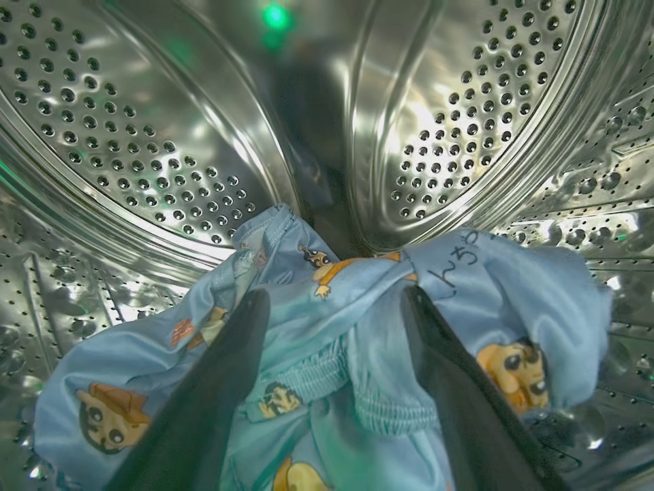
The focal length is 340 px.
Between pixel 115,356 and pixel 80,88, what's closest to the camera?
pixel 115,356
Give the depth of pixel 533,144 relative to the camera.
29.7 centimetres
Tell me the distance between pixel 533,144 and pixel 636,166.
9.2 centimetres
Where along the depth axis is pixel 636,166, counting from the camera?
21.9 centimetres
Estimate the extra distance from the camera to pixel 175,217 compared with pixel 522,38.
7.9 centimetres
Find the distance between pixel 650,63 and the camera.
21.6 centimetres
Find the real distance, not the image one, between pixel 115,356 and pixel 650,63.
40.6 centimetres
